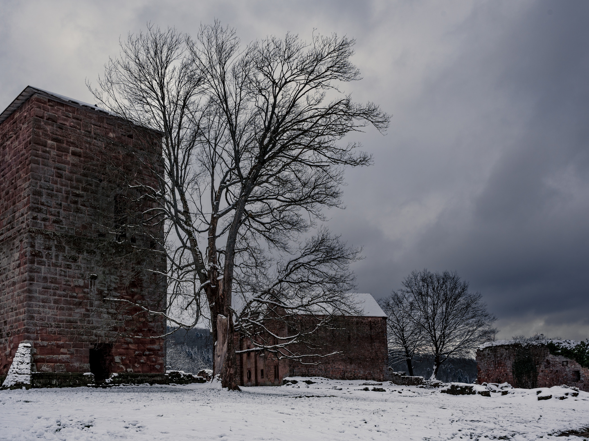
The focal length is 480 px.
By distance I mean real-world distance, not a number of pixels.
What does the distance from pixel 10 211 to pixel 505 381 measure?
2487 centimetres

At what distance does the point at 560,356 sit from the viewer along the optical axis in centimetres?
2474

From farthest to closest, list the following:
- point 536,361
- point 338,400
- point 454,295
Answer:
point 454,295
point 536,361
point 338,400

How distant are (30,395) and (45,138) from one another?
866 cm

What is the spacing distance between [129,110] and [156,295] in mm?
6811

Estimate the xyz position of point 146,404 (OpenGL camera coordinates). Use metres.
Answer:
(-3.07, -3.81, -9.94)

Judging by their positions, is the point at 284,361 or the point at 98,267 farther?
the point at 284,361

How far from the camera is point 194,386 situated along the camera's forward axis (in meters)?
18.3

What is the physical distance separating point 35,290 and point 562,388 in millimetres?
18636

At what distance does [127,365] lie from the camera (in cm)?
1694

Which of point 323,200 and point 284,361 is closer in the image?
point 323,200

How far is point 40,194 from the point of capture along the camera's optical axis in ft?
51.2

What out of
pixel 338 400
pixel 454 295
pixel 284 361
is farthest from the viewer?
pixel 454 295

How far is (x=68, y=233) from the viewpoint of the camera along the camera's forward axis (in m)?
16.0

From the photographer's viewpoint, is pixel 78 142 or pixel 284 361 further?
pixel 284 361

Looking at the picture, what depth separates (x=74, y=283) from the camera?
15.9m

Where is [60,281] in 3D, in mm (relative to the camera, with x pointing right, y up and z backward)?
(-7583, -1968, -15563)

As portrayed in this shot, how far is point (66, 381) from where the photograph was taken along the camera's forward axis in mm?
14924

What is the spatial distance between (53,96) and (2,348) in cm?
852

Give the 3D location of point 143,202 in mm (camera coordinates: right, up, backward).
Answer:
(-5712, 687, -18171)

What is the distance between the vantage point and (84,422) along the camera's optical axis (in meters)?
7.29

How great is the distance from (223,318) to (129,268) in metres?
4.70

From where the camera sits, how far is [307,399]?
14.2m
